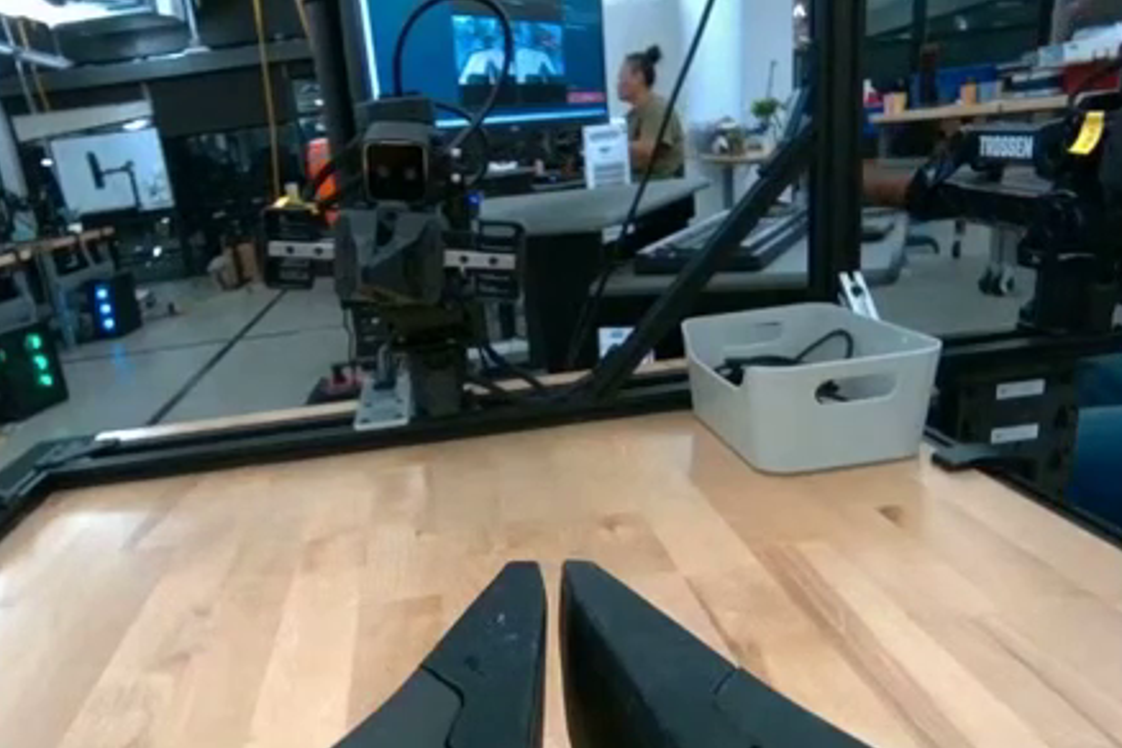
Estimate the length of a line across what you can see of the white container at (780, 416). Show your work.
True size ≈ 18.3 cm
Opposite edges: (696, 401), (933, 372)
Apparent size = √((933 − 696)² + (401 − 372)²) = 239 px
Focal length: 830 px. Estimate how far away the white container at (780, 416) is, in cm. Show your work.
Depth = focal length × true size ÷ apparent size = 830 × 18.3 ÷ 239 = 63.6 cm
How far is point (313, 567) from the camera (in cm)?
55.0
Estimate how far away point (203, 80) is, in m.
4.866
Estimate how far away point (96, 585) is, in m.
0.565
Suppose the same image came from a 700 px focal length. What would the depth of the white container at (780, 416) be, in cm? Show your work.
Depth = focal length × true size ÷ apparent size = 700 × 18.3 ÷ 239 = 53.6 cm
